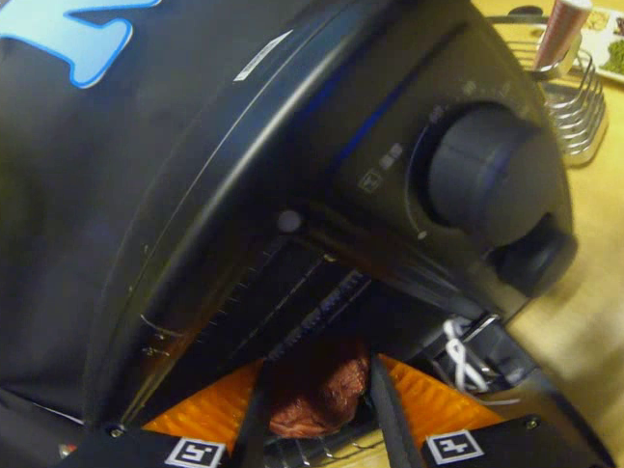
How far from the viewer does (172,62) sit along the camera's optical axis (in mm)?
296

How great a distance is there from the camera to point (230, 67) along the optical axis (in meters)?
0.319

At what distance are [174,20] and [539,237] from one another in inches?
16.99

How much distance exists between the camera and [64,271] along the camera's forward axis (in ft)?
1.167

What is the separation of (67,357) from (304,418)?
1.580 feet

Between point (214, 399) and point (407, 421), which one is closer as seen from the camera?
point (407, 421)

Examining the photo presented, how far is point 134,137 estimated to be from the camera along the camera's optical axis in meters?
0.331

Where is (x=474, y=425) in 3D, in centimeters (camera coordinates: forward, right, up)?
(7.0, 5.2, -6.9)

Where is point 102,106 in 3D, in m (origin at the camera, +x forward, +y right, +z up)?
(0.296, -0.268, 0.186)

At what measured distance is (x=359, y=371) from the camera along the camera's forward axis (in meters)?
0.132

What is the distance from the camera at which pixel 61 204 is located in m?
0.337

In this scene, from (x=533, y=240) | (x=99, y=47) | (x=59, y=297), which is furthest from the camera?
(x=59, y=297)

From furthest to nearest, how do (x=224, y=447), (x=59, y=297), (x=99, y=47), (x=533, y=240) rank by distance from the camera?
(x=59, y=297) → (x=99, y=47) → (x=533, y=240) → (x=224, y=447)

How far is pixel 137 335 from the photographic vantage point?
70 mm

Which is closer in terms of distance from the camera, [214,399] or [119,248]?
[214,399]

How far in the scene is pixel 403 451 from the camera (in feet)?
0.212

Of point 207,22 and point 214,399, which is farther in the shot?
point 207,22

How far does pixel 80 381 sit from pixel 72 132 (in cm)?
45.5

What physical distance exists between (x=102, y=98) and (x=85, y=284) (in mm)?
307

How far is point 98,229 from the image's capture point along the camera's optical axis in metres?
0.372

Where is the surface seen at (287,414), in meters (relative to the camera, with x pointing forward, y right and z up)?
(0.126, -0.012, -0.099)

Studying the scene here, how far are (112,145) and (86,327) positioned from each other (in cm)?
32.3

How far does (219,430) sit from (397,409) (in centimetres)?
6.1
